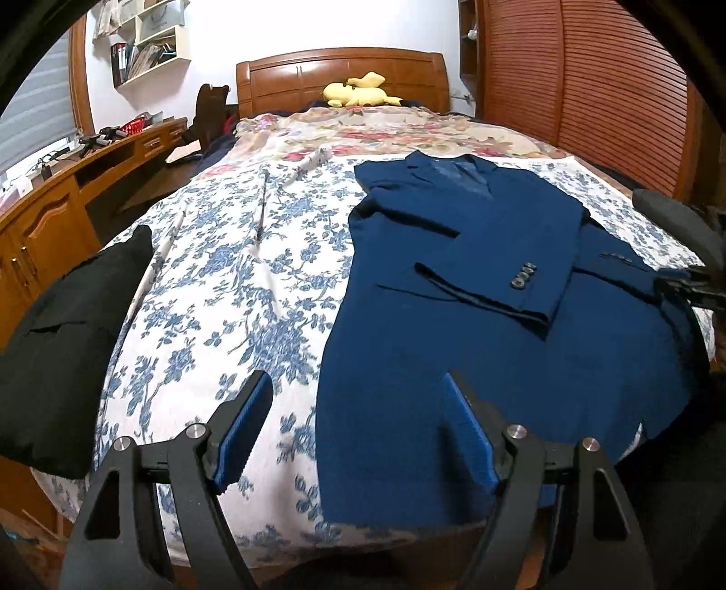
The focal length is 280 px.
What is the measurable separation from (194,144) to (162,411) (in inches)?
63.15

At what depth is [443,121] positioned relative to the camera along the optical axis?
4.095 ft

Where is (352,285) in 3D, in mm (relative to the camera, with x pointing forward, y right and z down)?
(235, -2, -18)

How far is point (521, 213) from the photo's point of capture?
1.248 feet

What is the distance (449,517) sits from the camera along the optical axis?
9.8 centimetres

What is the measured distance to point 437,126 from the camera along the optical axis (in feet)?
3.688

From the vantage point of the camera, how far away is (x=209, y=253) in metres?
0.333

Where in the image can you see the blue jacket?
[453,363]

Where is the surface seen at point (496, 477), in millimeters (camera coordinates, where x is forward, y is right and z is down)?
(56, 36, 44)

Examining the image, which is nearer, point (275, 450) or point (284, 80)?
point (275, 450)

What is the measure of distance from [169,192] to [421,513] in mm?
1234

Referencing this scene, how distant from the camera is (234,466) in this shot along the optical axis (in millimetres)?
68

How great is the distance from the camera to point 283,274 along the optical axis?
0.292m

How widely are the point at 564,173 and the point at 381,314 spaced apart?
82.4 centimetres

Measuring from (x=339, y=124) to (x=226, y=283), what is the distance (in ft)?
4.316

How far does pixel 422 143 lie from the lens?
2.609 ft

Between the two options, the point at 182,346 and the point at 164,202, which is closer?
the point at 182,346

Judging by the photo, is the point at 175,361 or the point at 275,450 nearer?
the point at 275,450
